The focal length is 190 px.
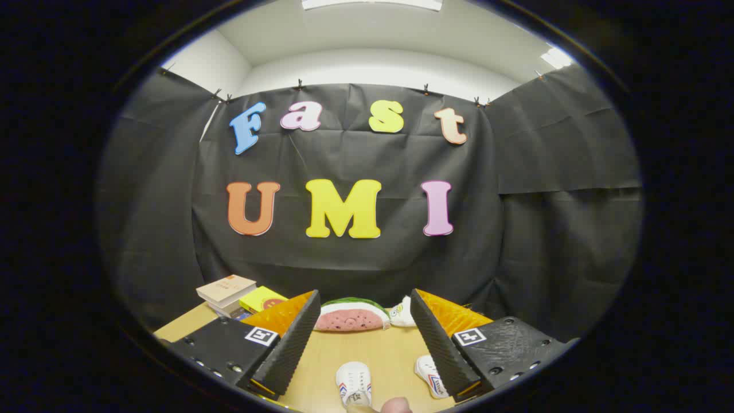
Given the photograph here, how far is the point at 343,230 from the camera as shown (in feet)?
2.884

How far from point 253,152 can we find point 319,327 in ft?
3.438

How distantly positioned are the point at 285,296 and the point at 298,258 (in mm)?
269

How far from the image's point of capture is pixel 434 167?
0.938m

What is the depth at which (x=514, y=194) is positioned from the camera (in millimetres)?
823

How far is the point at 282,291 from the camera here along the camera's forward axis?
2.624 feet

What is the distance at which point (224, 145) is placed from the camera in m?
0.808

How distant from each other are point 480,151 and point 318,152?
0.956m

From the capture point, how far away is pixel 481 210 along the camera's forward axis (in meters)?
0.916

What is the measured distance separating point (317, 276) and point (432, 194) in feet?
2.448

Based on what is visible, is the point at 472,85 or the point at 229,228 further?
the point at 472,85

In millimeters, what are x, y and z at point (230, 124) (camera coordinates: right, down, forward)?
(-956, -667, 822)

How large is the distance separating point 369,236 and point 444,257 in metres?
0.423

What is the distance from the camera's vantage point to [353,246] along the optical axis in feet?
2.887

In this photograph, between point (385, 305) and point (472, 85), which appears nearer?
point (385, 305)

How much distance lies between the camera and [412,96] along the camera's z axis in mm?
985

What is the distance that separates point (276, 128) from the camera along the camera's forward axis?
0.876 m

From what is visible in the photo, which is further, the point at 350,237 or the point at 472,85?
the point at 472,85

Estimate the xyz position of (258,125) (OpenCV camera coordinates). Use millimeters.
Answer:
(-696, -593, 857)

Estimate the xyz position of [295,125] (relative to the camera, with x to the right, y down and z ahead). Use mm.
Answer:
(-442, -553, 885)

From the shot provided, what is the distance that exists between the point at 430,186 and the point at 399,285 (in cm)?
60.6
